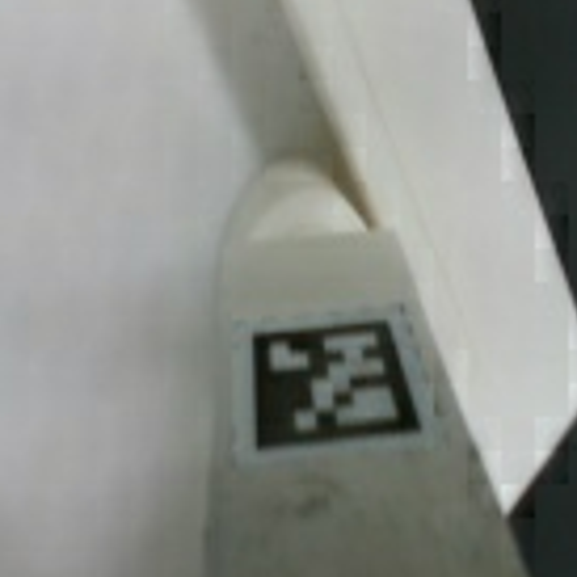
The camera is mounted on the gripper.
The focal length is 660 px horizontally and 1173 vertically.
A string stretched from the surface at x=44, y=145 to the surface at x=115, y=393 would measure 35 mm.
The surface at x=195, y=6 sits 146 mm from the camera.
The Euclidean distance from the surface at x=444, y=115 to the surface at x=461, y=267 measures 18 mm.
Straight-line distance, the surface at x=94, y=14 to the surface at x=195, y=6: 21 mm.
